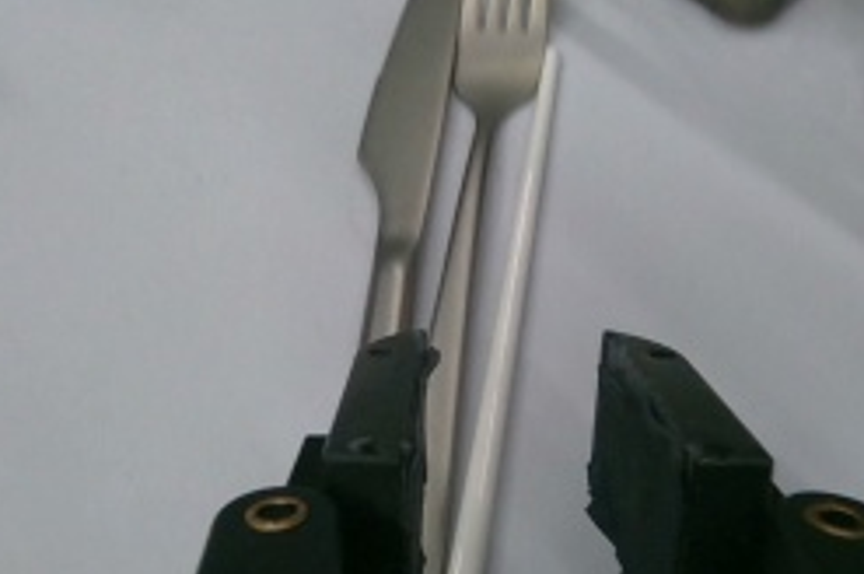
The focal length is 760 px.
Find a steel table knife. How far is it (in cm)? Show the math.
Pixel: (404, 117)
Endpoints: (367, 122), (439, 135)
Size in pixels = sqrt((439 - 367)^2 + (135 - 122)^2) = 73 px
Actual size: about 1.9 cm
Distance = focal length * actual size / size in pixels = 760 * 1.9 / 73 = 19.8 cm
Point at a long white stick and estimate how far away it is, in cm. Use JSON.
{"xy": [477, 509], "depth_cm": 15.8}
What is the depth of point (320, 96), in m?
0.207
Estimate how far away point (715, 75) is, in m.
0.195
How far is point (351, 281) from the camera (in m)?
0.183
